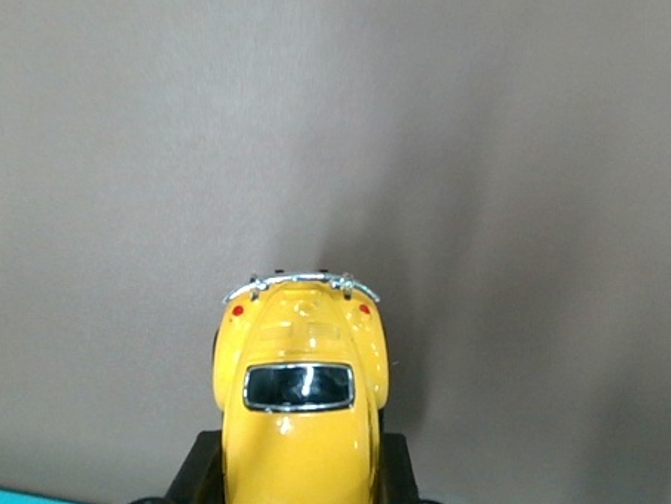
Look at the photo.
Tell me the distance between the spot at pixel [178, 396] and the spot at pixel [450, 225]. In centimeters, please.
14.7 centimeters
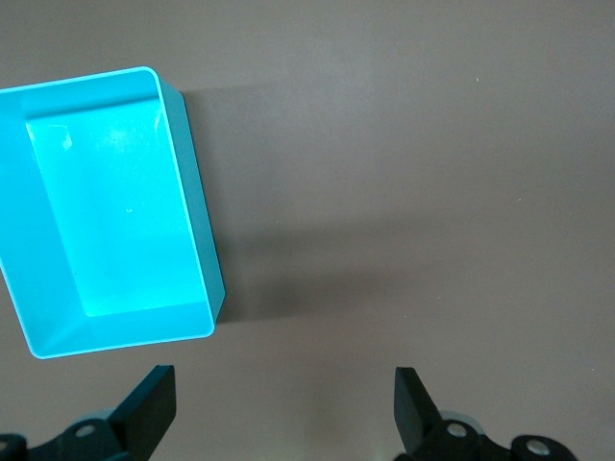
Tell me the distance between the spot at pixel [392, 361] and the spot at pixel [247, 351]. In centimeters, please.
22.8 centimeters
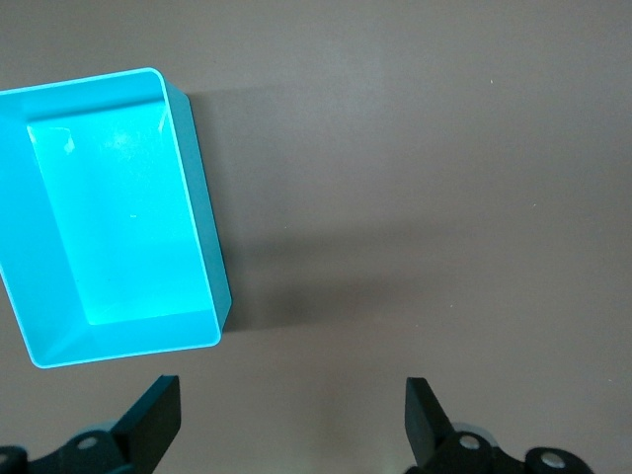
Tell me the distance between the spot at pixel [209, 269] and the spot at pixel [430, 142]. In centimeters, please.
32.6 centimeters
